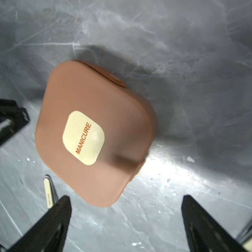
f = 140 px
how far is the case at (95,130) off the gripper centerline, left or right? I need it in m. Probably 0.020 m to the left.
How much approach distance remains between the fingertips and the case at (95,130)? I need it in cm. About 3.6 cm, forward only.
